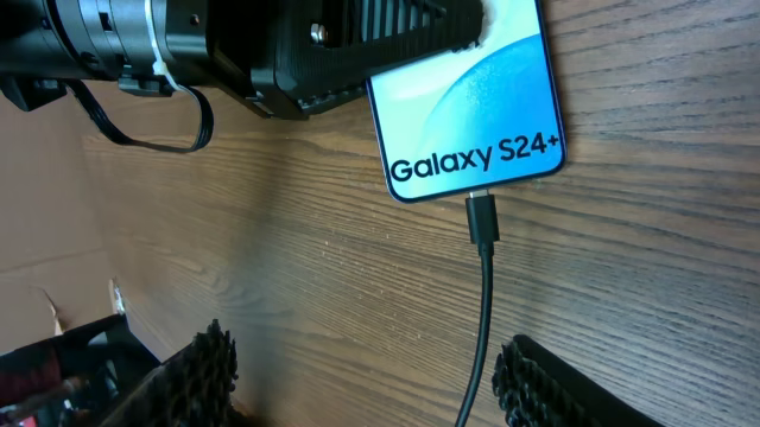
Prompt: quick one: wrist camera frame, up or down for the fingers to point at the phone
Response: Up

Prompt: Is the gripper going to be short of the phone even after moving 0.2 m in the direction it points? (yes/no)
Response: No

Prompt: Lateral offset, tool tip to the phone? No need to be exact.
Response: 0.04 m to the right

